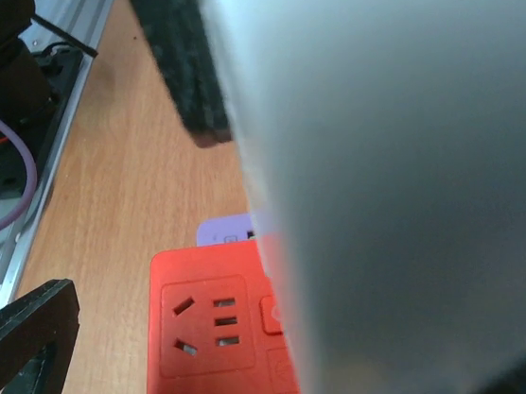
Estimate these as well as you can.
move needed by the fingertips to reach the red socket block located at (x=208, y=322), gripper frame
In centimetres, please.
left by 0.6 cm / down by 3.1 cm / forward by 2.0 cm
